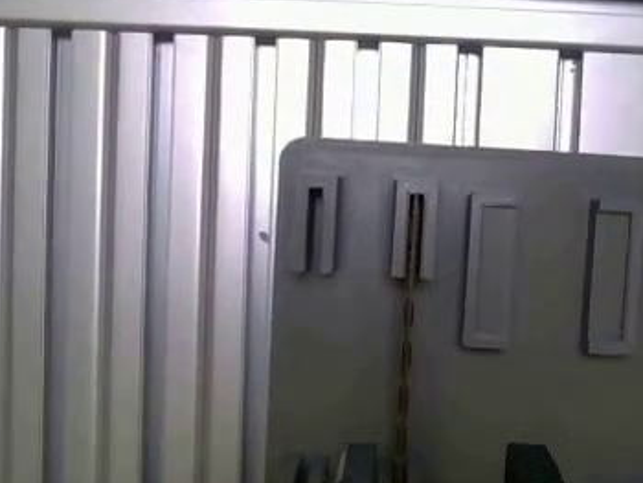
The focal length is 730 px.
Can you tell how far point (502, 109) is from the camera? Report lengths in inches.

10.9in or so.

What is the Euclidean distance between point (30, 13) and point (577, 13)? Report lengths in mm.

Roughly 212mm.

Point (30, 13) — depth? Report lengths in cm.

About 28.9cm.

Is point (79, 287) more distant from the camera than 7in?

Yes.

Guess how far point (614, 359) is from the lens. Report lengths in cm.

27.2cm from the camera.

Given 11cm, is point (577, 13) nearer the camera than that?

No.

